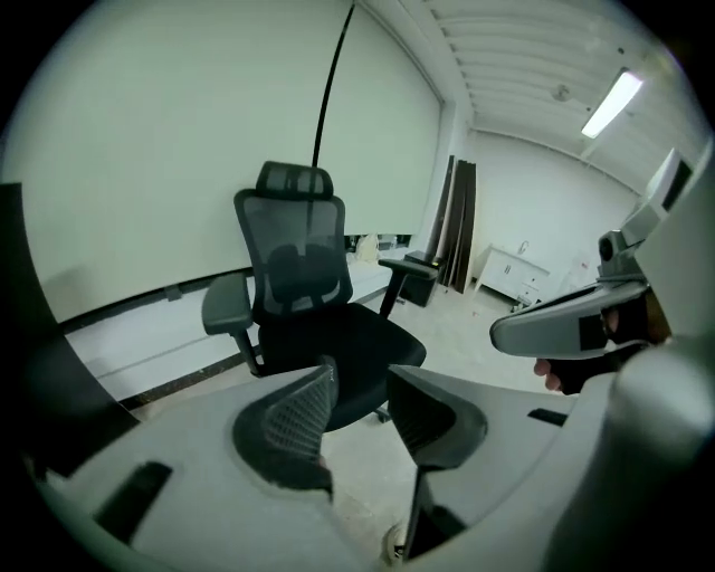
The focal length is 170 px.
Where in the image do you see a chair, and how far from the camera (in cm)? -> x=303, y=292, 74.2cm
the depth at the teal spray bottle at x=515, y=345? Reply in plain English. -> I can't see the teal spray bottle here.
